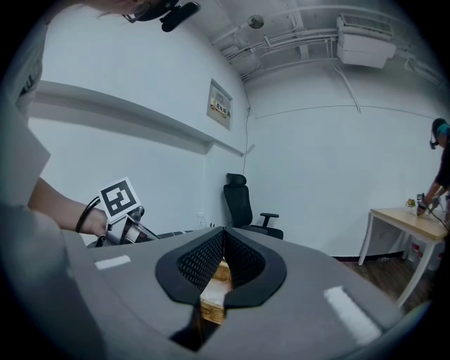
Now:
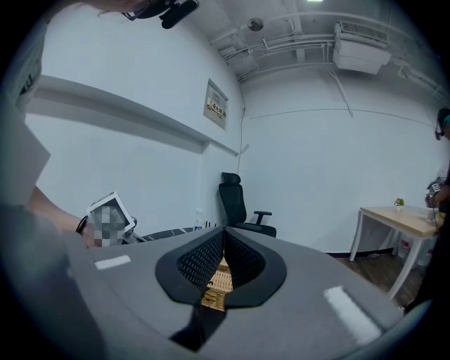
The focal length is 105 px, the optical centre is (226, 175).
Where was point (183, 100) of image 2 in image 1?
[186, 100]
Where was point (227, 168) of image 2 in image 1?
[232, 169]
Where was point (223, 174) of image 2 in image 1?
[228, 174]
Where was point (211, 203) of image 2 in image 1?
[216, 205]
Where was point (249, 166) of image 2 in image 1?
[255, 167]
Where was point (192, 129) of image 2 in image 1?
[195, 130]
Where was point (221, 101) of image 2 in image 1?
[225, 101]
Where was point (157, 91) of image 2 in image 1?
[159, 92]
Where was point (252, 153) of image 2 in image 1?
[257, 153]
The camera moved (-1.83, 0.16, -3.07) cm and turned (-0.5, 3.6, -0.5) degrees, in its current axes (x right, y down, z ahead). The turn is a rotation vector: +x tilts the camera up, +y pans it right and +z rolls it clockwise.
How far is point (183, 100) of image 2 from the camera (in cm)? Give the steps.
Match in image 1: (186, 100)
Lens distortion: too large to triangulate
Estimated depth ~ 74.4 cm
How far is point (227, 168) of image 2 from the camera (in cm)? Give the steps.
Match in image 1: (232, 169)
Lens distortion: small
Corrected for the turn = (232, 169) rotated by (0.5, -3.6, 0.5) degrees = (225, 168)
Parallax in x = 225 - 227 = -2 px, too small to triangulate
Estimated depth ~ 143.2 cm
